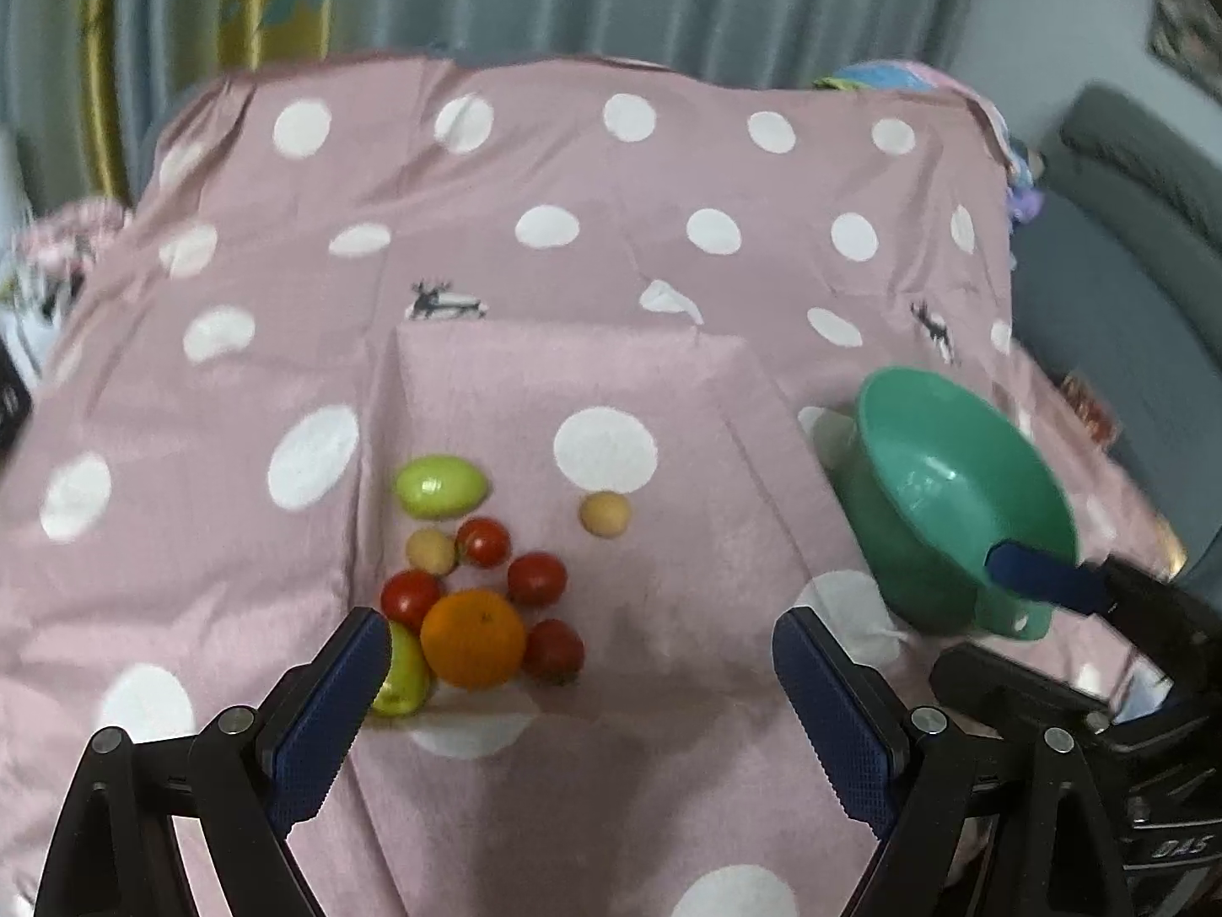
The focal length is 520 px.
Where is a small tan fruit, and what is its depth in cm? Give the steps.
Pixel: (605, 514)
Endpoints: (579, 515), (631, 515)
Span in the image = 631 - 579 = 52 px
Real span ≈ 2.8 cm
Depth = focal length * real span / span in the image = 520 * 2.8 / 52 = 28.0 cm
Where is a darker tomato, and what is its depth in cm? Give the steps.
Pixel: (483, 540)
Endpoints: (455, 542), (510, 542)
Span in the image = 510 - 455 = 55 px
Real span ≈ 2.8 cm
Depth = focal length * real span / span in the image = 520 * 2.8 / 55 = 26.5 cm
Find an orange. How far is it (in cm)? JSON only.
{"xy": [473, 639], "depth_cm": 20.1}
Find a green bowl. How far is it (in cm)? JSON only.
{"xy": [937, 479], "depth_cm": 35.6}
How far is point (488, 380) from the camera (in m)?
0.35
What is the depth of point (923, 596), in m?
0.24
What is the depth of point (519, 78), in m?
0.48
